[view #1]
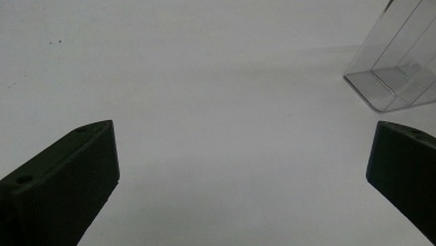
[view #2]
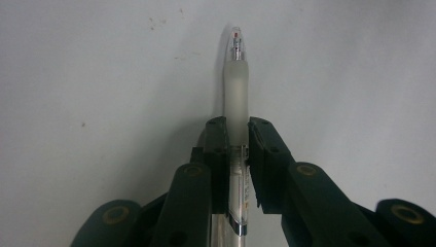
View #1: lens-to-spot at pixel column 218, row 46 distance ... 285mm.
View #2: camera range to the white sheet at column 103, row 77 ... 91mm.
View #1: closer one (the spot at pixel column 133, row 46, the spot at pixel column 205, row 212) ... The spot at pixel column 205, row 212.
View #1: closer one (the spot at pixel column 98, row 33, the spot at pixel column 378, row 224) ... The spot at pixel column 378, row 224.
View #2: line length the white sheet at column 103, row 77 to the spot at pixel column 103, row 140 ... 26mm.
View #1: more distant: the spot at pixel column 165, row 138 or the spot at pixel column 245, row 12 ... The spot at pixel column 245, row 12.
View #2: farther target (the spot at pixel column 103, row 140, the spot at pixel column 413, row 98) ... The spot at pixel column 413, row 98.
